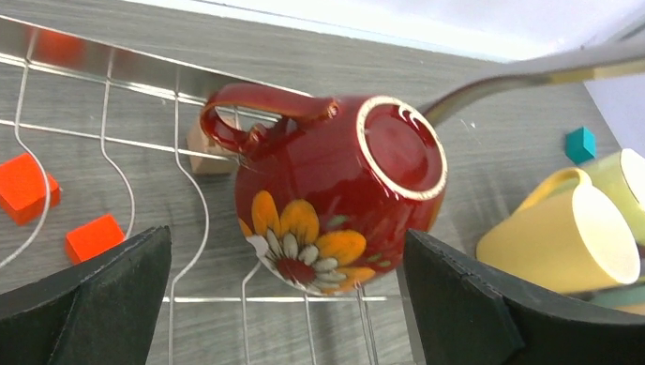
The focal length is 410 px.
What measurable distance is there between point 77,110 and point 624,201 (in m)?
0.444

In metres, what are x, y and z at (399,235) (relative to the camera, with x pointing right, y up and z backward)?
(0.036, -0.025, -0.192)

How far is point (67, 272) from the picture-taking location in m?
0.096

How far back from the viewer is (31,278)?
20.0 cm

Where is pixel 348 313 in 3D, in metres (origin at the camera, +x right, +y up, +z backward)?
(0.018, -0.096, -0.296)

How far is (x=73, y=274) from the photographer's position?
94 mm

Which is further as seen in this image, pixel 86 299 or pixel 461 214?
pixel 461 214

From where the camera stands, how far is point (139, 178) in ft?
0.831

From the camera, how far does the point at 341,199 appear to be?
0.182 meters

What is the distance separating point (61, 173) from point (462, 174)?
0.373m

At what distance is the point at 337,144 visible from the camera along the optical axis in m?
0.185

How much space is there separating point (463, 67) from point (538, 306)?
1.716ft

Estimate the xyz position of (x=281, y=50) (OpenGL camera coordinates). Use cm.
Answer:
(-3.9, 12.3, -37.7)

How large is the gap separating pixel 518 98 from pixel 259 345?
1.702ft

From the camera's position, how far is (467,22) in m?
0.546

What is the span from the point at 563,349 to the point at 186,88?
22.3cm

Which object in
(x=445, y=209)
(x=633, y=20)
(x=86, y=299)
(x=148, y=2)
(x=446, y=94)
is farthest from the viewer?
(x=633, y=20)

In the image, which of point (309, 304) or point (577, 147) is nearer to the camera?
point (309, 304)

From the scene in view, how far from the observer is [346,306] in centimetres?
29.7

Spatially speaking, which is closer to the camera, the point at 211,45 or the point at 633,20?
the point at 211,45

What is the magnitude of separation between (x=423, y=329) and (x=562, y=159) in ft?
1.815

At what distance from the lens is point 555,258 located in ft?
1.082

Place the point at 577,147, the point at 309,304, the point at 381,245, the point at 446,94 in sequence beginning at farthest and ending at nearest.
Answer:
the point at 577,147 > the point at 309,304 > the point at 446,94 > the point at 381,245
